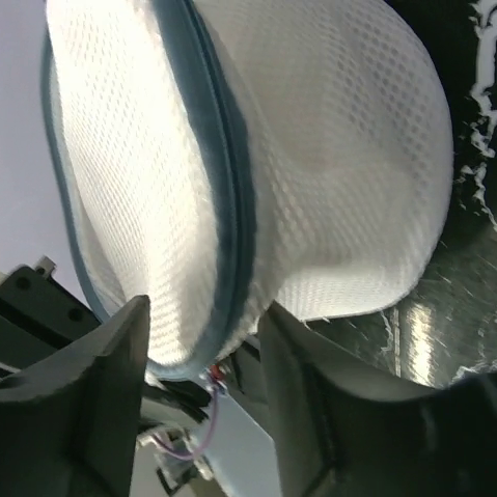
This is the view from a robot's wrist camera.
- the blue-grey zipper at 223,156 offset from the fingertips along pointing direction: 0.006 meters
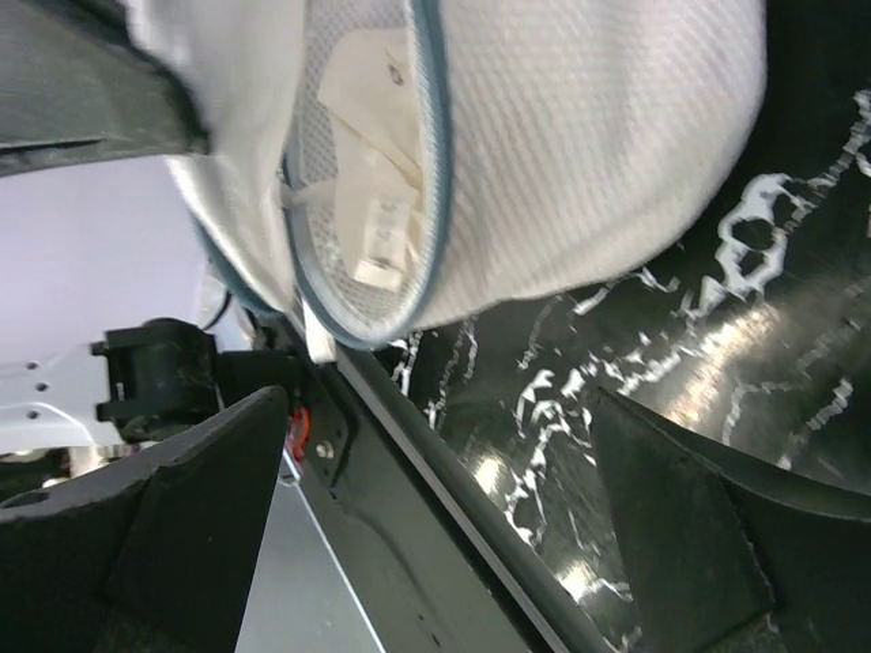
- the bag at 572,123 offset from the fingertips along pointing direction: 0.057 meters
